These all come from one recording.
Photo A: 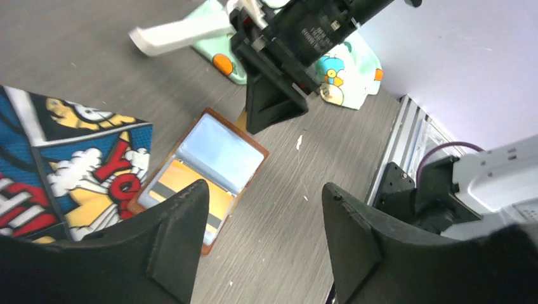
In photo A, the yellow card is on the left.
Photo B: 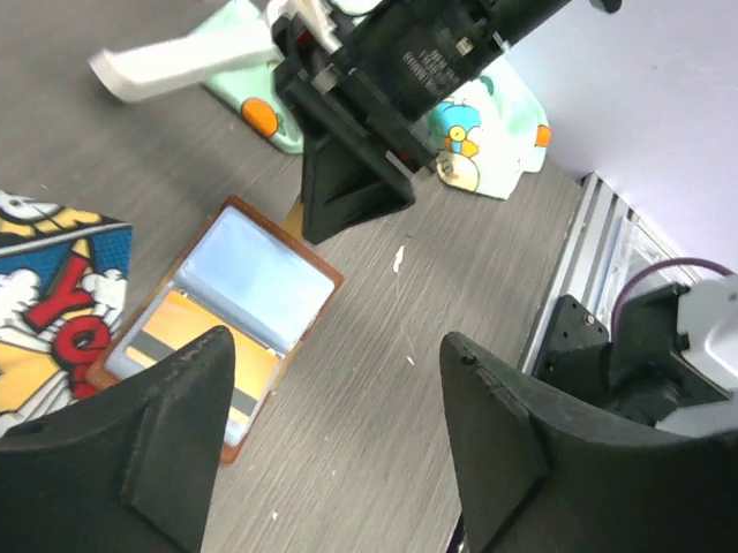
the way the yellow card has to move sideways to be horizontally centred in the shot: right.
